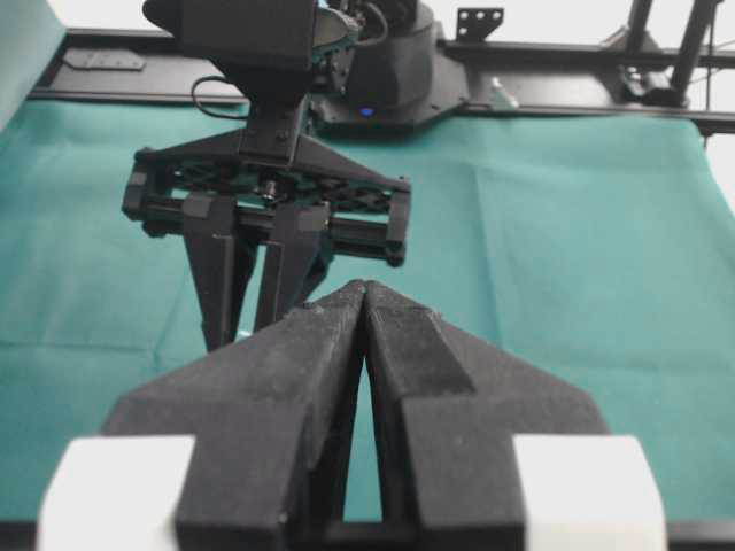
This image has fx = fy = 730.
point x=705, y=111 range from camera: 30.0 in
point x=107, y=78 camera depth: 29.7 in
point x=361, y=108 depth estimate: 28.3 in
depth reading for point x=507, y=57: 32.8 in
